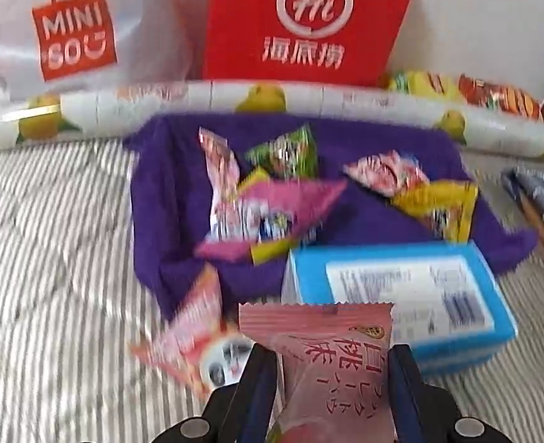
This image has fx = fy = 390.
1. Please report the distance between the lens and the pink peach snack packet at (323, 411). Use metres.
0.096 m, roughly.
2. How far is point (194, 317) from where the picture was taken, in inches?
Close to 8.9 in.
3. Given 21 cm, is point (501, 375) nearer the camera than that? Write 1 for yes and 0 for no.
0
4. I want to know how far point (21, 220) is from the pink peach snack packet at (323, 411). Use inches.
It comes to 13.6 in.
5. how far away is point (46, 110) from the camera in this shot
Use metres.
Its depth is about 0.354 m.
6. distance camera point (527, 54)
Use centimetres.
57.1 cm from the camera.
